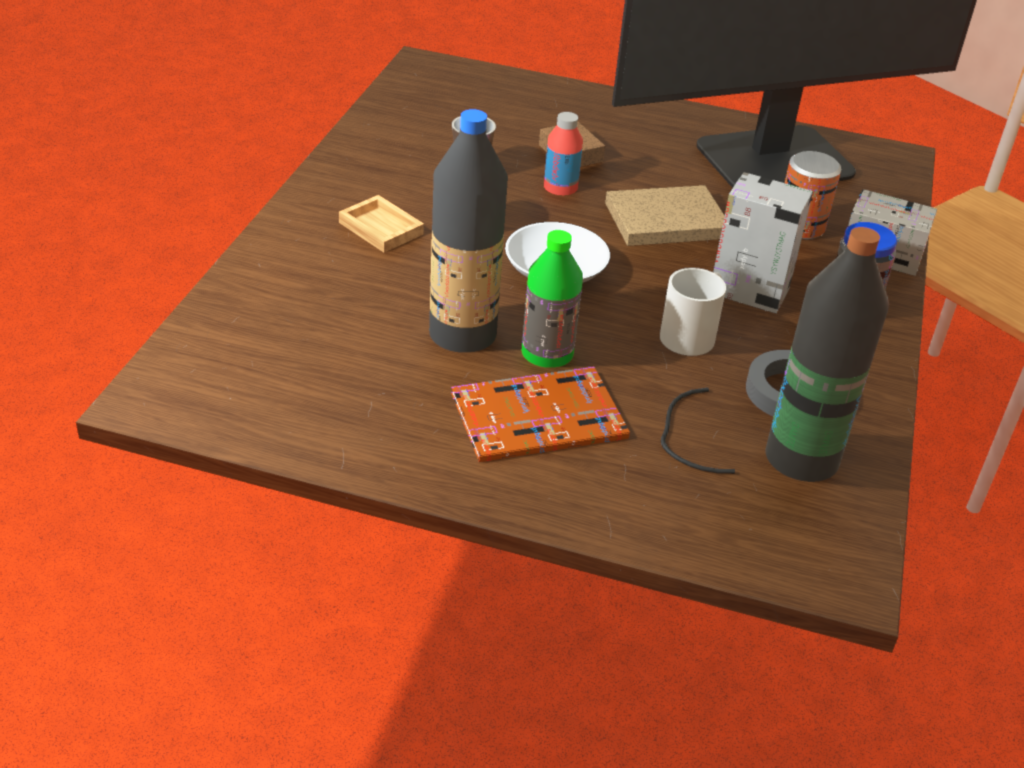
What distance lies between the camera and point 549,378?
62.39 inches

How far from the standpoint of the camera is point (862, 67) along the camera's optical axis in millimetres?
2003

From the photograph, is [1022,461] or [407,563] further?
[1022,461]

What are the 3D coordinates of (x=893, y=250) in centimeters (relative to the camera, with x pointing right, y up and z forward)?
(50.3, 17.6, 168.7)

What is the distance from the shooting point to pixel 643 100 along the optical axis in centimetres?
190.7

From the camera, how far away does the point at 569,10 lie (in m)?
4.55

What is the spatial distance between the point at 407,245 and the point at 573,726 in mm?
920

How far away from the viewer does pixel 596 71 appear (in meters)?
4.18

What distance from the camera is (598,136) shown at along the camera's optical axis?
6.863ft

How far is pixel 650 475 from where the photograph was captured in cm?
147.6

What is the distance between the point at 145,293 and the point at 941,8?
1943 mm

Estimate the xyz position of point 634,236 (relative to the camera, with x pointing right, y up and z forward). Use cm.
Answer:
(17.6, 21.2, 183.7)

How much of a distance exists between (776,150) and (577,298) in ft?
2.18

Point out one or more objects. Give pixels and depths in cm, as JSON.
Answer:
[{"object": "can", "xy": [818, 180], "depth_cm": 182.2}]

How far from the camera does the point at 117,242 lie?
3.25 meters

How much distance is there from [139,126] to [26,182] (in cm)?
40.8

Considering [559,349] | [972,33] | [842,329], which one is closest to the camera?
[842,329]

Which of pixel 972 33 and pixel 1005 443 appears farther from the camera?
pixel 972 33
